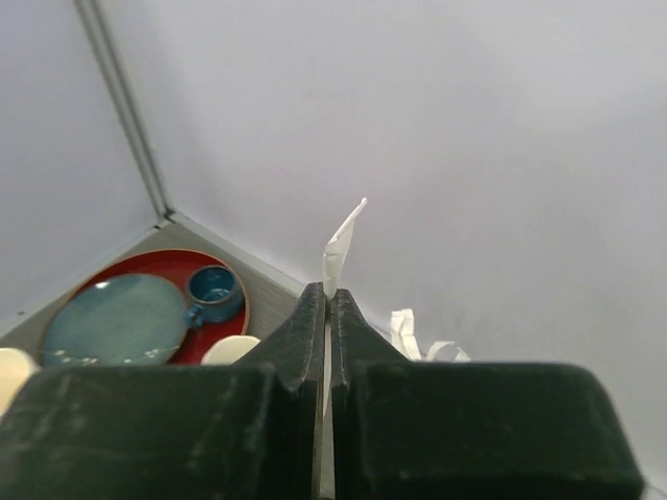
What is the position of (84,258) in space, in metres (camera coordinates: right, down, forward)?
(-0.476, 0.018, 0.770)

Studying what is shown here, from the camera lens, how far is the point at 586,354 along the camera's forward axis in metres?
0.46

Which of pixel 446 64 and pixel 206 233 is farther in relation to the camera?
pixel 206 233

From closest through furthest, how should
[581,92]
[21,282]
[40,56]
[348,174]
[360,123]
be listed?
1. [581,92]
2. [360,123]
3. [348,174]
4. [40,56]
5. [21,282]

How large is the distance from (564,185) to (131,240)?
30.10 inches

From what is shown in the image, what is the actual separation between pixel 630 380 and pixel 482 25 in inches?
15.97

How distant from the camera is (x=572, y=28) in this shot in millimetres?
295

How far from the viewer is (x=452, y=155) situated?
41.3 centimetres

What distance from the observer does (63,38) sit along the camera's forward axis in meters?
0.58

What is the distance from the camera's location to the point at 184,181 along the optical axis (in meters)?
0.77

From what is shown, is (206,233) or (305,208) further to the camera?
(206,233)

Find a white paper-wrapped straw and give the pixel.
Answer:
(344,234)

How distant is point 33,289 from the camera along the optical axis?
712mm

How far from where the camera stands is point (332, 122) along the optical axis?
0.48m

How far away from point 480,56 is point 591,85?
3.49 inches

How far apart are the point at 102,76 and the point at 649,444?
92.4cm

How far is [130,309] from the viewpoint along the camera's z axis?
65.8 centimetres

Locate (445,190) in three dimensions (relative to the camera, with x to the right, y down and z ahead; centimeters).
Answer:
(12.0, -6.4, 44.2)
